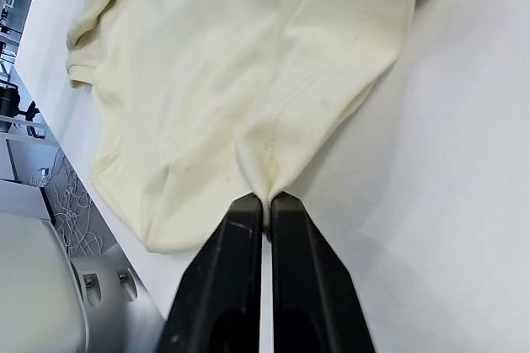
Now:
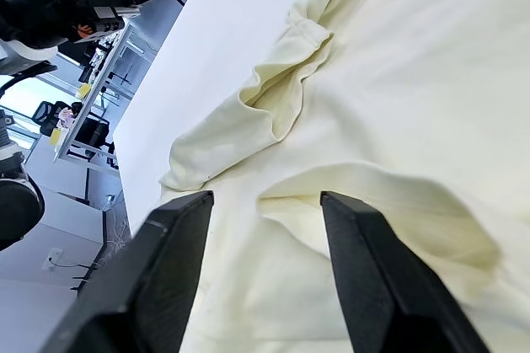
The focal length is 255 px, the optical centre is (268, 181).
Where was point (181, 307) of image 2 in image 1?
on the gripper
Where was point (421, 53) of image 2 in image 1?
out of view
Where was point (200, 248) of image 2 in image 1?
on the gripper
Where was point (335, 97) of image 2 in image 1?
out of view
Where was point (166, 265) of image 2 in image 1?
on the gripper
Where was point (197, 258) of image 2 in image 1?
on the gripper
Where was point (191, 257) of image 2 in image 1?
on the gripper
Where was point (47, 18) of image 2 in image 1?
out of view
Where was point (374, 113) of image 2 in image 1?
out of view
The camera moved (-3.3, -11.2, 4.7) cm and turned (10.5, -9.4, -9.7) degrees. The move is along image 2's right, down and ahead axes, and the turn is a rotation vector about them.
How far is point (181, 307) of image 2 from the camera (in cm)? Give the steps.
Same point in image 1: it moves with the camera, so can't triangulate
Depth ≈ 7.3 cm
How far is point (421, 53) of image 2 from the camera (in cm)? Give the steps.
Same point in image 1: out of view, so can't triangulate
Depth ≈ 14.6 cm
